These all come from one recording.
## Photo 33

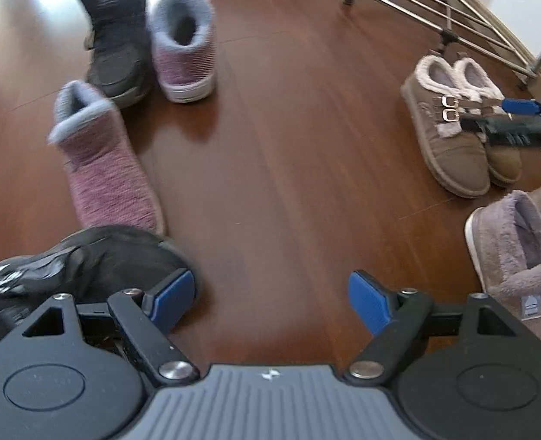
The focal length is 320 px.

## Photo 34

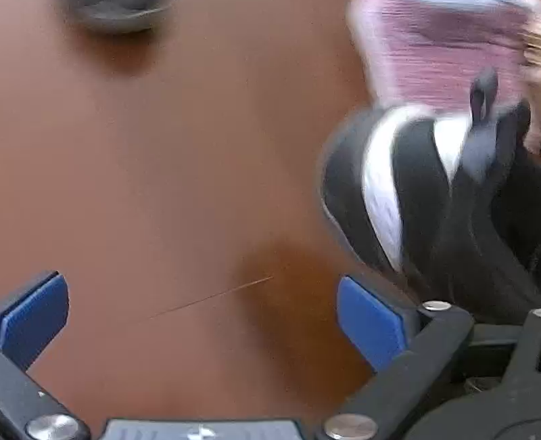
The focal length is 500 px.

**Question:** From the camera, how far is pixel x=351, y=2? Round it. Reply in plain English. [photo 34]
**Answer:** Looking through the camera, pixel x=351, y=2 is about 61 cm away.

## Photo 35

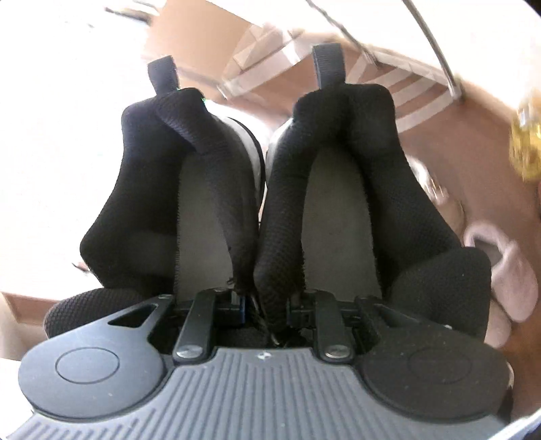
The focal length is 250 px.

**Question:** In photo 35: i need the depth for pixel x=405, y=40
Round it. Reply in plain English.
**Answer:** The z-distance from the camera to pixel x=405, y=40 is 53 cm.

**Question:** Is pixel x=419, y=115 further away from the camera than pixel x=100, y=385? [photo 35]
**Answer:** Yes

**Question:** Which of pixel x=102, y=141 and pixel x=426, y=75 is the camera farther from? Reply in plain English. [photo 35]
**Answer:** Comparing how far pixel x=102, y=141 and pixel x=426, y=75 are from the camera, the farther is pixel x=102, y=141.

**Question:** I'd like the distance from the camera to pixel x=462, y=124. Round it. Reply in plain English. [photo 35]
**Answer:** The depth at pixel x=462, y=124 is 50 cm.

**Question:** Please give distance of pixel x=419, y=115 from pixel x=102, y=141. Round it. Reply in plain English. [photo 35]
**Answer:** The straight-line distance between pixel x=419, y=115 and pixel x=102, y=141 is 368 cm.

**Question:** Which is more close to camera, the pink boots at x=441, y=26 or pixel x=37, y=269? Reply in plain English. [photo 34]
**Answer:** In the comparison between the pink boots at x=441, y=26 and pixel x=37, y=269, the closer to the camera is pixel x=37, y=269.

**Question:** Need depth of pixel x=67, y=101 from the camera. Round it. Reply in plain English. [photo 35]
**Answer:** The image puts pixel x=67, y=101 at a depth of 244 cm.

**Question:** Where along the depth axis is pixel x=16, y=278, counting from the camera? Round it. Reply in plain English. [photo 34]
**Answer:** The range from the camera to pixel x=16, y=278 is 36 cm.

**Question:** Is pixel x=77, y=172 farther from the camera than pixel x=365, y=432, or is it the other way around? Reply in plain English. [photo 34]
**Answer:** Between pixel x=77, y=172 and pixel x=365, y=432, the greater distance from the camera belongs to pixel x=77, y=172.

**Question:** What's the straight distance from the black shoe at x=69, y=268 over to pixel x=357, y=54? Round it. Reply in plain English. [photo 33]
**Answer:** Straight-line distance, the black shoe at x=69, y=268 to pixel x=357, y=54: 59 cm.

